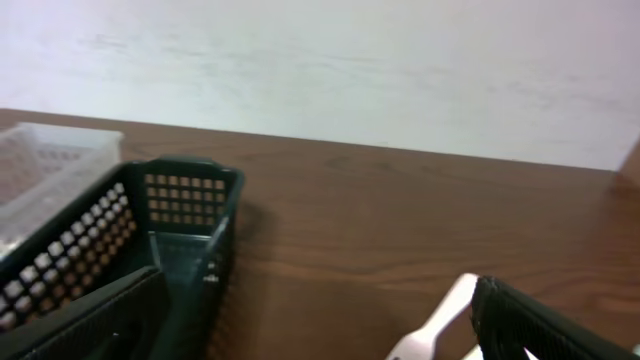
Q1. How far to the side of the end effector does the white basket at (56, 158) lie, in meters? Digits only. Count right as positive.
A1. -0.307

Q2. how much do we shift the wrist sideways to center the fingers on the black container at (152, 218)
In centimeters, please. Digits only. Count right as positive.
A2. -18.1

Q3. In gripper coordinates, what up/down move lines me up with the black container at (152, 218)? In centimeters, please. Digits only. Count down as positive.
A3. 11.4

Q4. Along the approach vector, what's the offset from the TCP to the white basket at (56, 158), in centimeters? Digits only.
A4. 27.7

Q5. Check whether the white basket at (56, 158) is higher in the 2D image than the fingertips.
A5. yes

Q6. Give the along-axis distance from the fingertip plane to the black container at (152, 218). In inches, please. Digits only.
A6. 9.0

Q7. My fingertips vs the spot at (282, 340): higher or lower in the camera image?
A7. higher

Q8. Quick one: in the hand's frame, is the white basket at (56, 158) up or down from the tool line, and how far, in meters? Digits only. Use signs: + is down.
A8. 0.063

